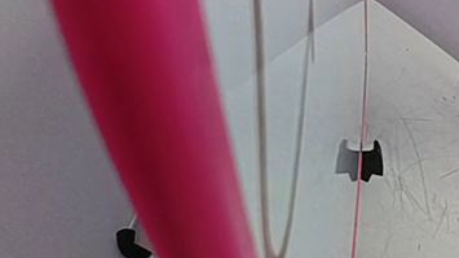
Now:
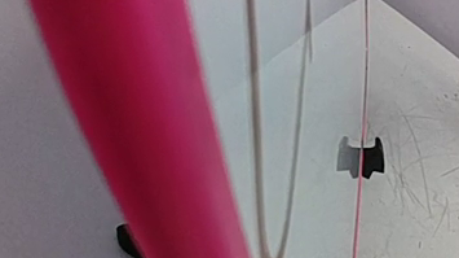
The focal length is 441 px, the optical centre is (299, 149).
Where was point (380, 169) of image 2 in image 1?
[379, 172]
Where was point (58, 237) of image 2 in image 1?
[59, 243]
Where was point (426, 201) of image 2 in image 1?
[425, 203]
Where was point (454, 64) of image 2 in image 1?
[452, 66]
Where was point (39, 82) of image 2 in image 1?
[38, 88]
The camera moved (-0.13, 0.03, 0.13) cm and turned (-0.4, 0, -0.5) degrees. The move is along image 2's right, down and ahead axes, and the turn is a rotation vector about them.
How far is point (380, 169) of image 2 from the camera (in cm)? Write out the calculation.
Same point in image 1: (379, 172)
Lens distortion: small
Without the rotation = (379, 172) rotated by (0.4, 0, 0.5) degrees = (379, 170)
Parallax in x = 379 − 380 = -1 px, too small to triangulate
Depth ≈ 38.4 cm
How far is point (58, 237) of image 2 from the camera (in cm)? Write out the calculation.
Same point in image 1: (59, 243)
Lens distortion: too large to triangulate
Depth ≈ 23.1 cm
